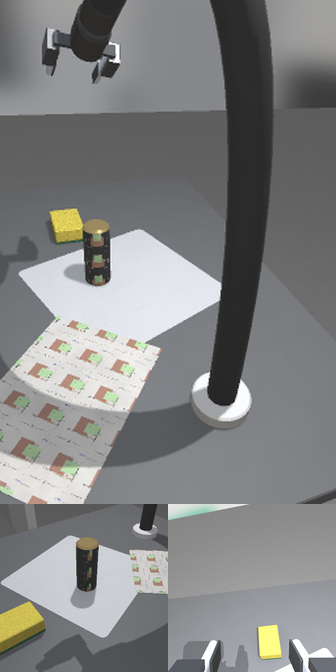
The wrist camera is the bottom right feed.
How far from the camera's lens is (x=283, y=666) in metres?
0.505

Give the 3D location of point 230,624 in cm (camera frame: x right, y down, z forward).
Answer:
(-8.9, 15.0, 65.3)

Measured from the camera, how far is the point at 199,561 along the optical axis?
264.7 cm

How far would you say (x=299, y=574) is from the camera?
2.004m

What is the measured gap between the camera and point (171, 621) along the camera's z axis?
0.722 m

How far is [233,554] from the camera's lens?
2.597m

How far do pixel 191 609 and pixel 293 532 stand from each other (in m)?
2.475

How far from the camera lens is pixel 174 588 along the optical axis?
2.260 m

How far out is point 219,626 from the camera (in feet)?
2.148

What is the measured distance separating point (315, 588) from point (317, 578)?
129.8 cm

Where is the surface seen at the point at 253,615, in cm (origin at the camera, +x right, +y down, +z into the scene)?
(0.8, 11.7, 66.1)

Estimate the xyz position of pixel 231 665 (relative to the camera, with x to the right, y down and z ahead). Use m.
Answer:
(-0.070, 0.263, 0.537)

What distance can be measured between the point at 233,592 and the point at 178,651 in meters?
0.342

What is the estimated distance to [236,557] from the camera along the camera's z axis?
8.283 feet

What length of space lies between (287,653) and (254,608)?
0.230 meters

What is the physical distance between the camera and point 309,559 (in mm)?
2163

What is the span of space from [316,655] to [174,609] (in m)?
0.650
